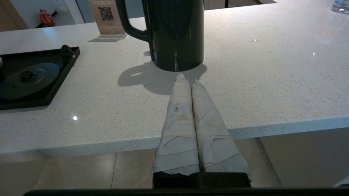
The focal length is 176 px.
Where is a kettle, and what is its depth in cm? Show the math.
Pixel: (177, 33)
Edges: (130, 35), (203, 35)
Size in the image = 203 - 130 = 73 px
True size ≈ 17.2 cm
Distance = focal length * true size / size in the image = 176 * 17.2 / 73 = 41.5 cm
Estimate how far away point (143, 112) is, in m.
0.355
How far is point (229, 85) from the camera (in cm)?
39.8
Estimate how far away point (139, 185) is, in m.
1.069
